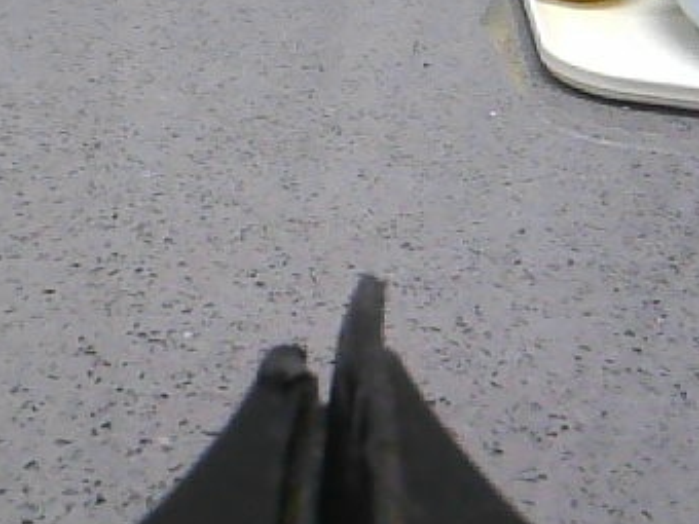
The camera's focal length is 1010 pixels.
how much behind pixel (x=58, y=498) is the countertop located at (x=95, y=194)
I'd say 10.5cm.

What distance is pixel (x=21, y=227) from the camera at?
About 28.4cm.

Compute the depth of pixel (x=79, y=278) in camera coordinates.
26.6cm from the camera.

